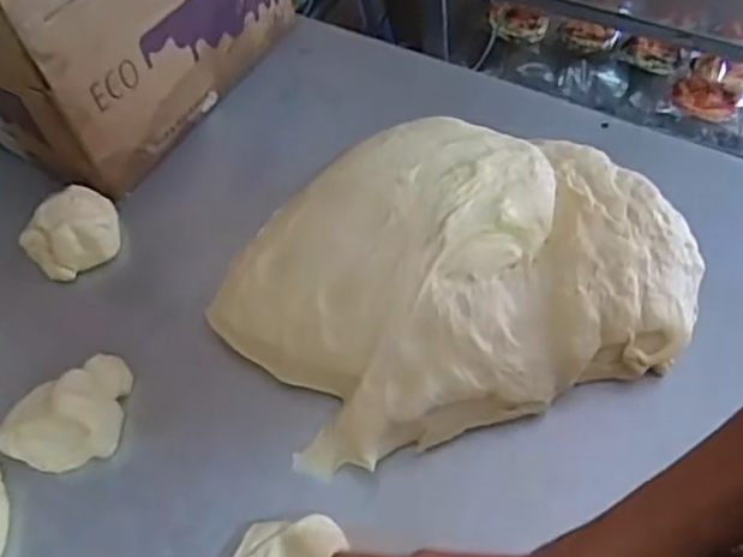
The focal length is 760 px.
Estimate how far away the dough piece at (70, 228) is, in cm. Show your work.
Endpoints: (27, 255), (116, 208)
Real size ≈ 10.0 cm
Size in the image = √((116 - 27)² + (255 - 208)²) = 101 px
Depth = focal length × real size / size in the image = 760 × 10.0 / 101 = 75.2 cm
